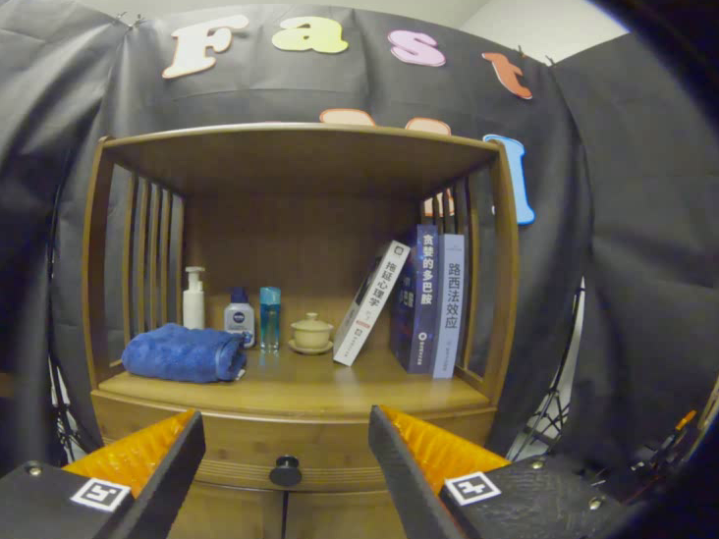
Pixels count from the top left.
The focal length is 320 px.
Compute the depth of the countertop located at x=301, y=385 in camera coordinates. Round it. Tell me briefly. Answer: From the lens, the countertop located at x=301, y=385 is about 41 cm away.
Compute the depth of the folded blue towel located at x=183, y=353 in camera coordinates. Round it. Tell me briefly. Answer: From the lens, the folded blue towel located at x=183, y=353 is about 36 cm away.
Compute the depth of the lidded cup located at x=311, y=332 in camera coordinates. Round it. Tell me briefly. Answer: From the lens, the lidded cup located at x=311, y=332 is about 57 cm away.
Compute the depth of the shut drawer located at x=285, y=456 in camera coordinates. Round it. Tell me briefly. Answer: From the lens, the shut drawer located at x=285, y=456 is about 30 cm away.
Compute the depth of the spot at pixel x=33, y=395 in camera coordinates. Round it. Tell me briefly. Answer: From the lens, the spot at pixel x=33, y=395 is about 39 cm away.
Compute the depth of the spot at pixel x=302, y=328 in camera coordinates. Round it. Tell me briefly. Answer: From the lens, the spot at pixel x=302, y=328 is about 57 cm away.
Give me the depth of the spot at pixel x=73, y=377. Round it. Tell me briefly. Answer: The estimated depth of the spot at pixel x=73, y=377 from the camera is 52 cm.
